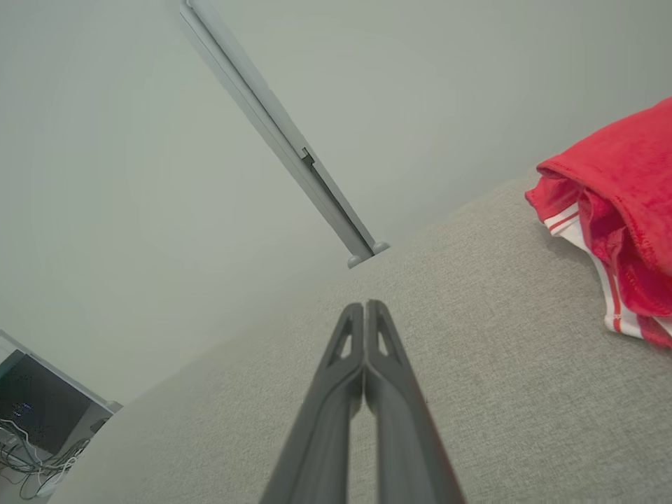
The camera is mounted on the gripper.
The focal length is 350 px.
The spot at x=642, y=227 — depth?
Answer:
0.173 metres
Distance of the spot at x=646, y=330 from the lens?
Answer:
0.173 metres
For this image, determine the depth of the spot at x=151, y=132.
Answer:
0.747 metres
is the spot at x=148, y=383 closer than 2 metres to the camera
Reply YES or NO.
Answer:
YES
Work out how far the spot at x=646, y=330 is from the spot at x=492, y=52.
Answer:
0.621 metres
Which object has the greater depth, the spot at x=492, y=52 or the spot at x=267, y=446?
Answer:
The spot at x=492, y=52
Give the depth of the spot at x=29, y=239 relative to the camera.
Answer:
0.882 metres
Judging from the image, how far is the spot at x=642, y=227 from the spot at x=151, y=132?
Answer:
0.824 metres
